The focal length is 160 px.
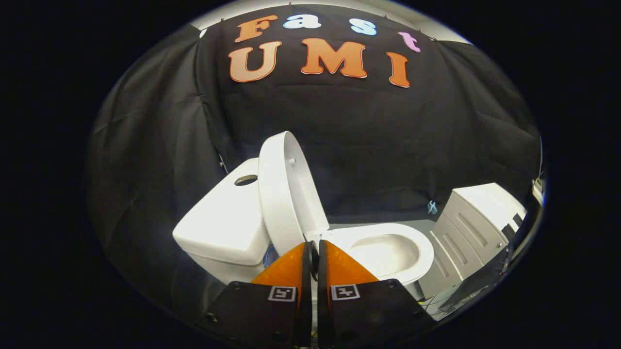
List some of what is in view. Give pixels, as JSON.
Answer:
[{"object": "tank", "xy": [223, 223]}, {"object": "white cabinet", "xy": [473, 228]}, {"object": "open bowl", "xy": [388, 252]}]

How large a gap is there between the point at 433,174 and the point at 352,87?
983 millimetres

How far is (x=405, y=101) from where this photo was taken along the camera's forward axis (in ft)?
2.690

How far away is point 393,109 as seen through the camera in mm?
851

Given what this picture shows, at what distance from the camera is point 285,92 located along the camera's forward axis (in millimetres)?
801

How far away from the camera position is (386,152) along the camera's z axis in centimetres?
99.1

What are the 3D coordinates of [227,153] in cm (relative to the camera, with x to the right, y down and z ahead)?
(-62.6, -22.9, 100.8)

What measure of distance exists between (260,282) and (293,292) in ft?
0.089

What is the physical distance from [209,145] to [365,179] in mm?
1115

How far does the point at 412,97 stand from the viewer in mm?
802

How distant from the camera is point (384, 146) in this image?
97.0 centimetres

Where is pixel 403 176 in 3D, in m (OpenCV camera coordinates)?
(0.674, -0.039, 1.074)

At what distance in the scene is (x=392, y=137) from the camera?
0.940m

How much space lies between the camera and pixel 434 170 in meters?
1.029

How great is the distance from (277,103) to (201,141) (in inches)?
22.22

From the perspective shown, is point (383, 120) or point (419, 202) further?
point (419, 202)
